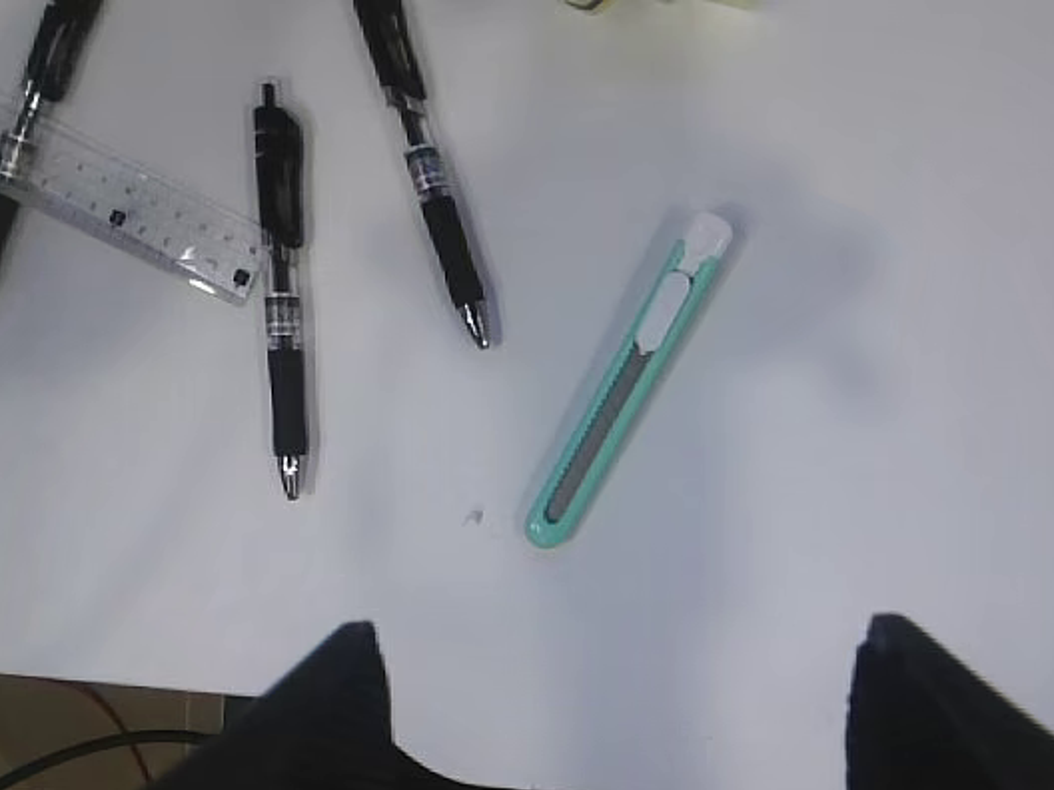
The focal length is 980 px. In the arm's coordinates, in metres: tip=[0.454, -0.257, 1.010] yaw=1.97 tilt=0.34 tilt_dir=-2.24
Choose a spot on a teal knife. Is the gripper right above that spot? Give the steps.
Teal knife: at (631, 386)
Going straight down, the gripper lands at: (711, 433)
Error right in the picture ≈ -0.027 m
Error up in the picture ≈ 0.017 m
Picture right, in the arm's axes = (cos(yaw), sin(yaw)) = (cos(1.97), sin(1.97)) = (-0.389, 0.921)
Picture up, in the arm's axes = (-sin(yaw), cos(yaw)) = (-0.921, -0.389)
Move = error right × picture right + error up × picture up = -0.027 × (-0.389, 0.921) + 0.017 × (-0.921, -0.389) = (-0.005, -0.031) m
Target = tip + move = (0.454, -0.257) + (-0.005, -0.031) = (0.449, -0.288) m
Distance to move = √((-0.005)² + (-0.031)²) = 0.031 m
Lined up (within 0.02 m)? 0.031 ≥ 0.02, so no
